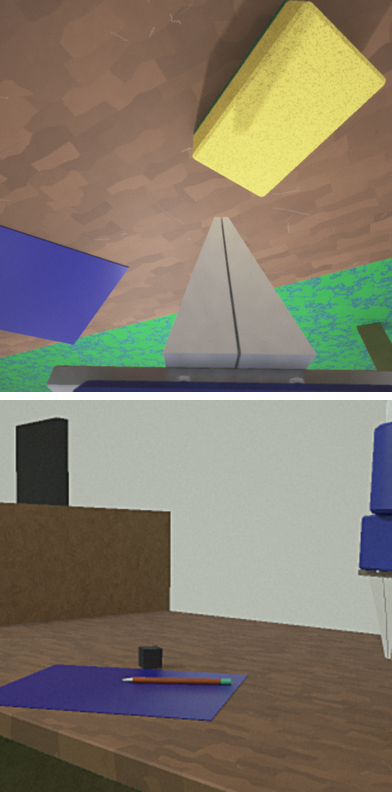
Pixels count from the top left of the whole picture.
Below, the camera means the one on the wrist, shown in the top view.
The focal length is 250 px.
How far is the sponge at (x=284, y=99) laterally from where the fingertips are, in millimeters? 33 mm right.
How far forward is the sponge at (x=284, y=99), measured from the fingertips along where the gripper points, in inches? 1.3 in.
